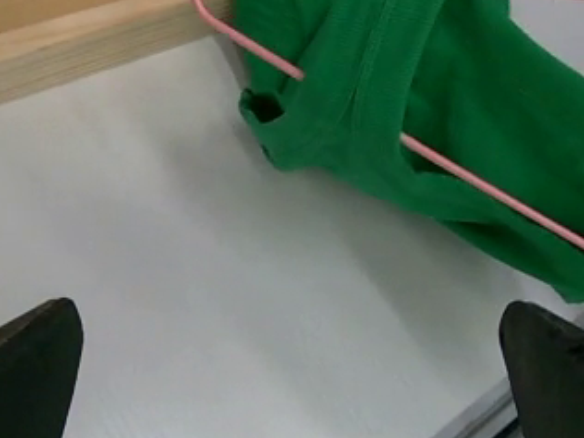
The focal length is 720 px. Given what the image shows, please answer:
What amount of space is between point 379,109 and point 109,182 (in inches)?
7.56

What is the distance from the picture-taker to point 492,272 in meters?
0.53

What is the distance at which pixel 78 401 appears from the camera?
15.46 inches

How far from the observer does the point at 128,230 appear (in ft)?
1.45

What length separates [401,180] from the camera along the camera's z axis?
0.37m

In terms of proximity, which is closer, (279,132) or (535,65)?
(535,65)

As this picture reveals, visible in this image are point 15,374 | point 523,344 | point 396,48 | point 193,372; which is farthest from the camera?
point 193,372

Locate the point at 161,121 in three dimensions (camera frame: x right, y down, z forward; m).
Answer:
(-0.086, -0.064, 0.478)

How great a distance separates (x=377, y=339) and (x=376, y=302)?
0.03m

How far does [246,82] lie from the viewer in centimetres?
51.3

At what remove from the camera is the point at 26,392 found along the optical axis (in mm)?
122

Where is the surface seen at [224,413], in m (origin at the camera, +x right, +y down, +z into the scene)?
(-0.039, 0.113, 0.419)

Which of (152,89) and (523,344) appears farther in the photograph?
(152,89)

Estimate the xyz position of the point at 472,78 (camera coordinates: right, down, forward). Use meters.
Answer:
(0.091, -0.071, 0.364)

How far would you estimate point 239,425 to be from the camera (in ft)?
1.38

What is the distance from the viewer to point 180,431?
0.41 m

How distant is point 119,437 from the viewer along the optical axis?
15.49 inches

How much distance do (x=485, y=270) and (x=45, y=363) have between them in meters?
0.44

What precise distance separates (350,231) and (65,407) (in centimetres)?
36.5

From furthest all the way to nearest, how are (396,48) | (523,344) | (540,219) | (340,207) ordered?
(340,207), (540,219), (396,48), (523,344)

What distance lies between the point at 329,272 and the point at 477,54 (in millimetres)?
184

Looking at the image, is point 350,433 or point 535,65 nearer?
point 535,65

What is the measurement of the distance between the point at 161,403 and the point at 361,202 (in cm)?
19.8
